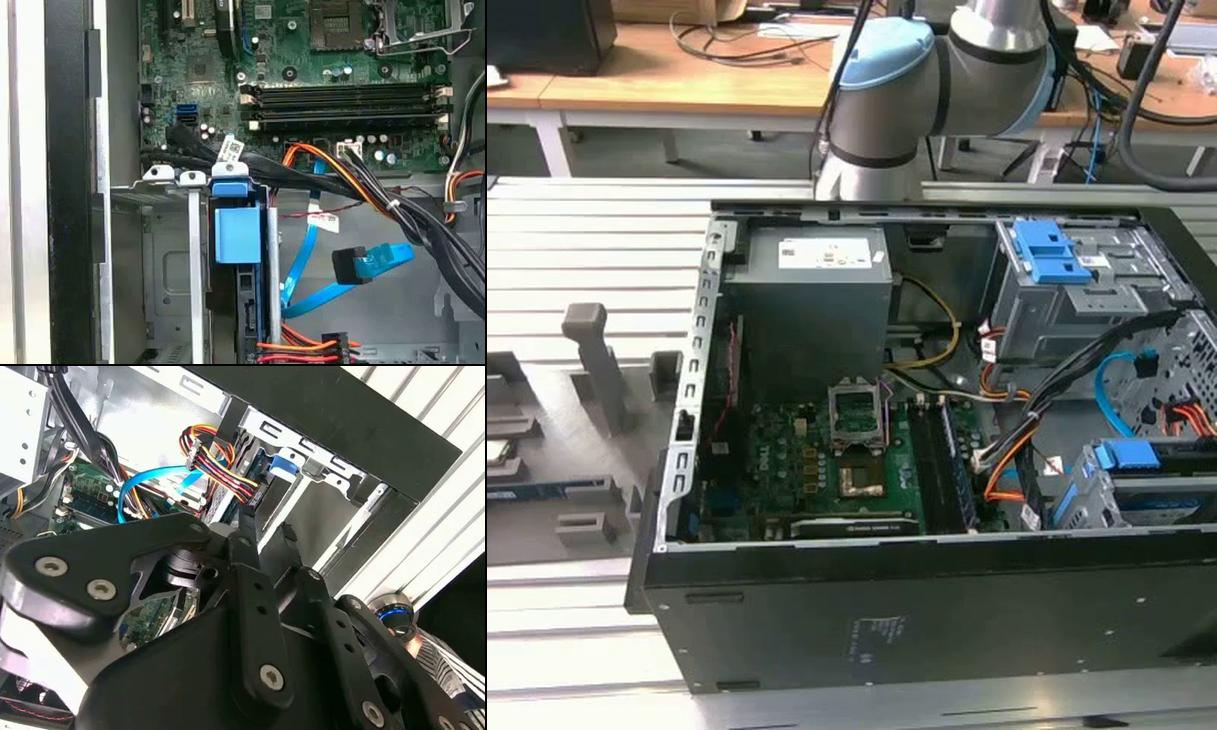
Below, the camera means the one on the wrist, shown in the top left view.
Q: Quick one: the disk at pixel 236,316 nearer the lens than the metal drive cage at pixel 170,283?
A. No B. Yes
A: B
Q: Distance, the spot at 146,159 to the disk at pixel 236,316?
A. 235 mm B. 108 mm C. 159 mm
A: C
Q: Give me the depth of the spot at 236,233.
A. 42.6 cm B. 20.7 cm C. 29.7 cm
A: B
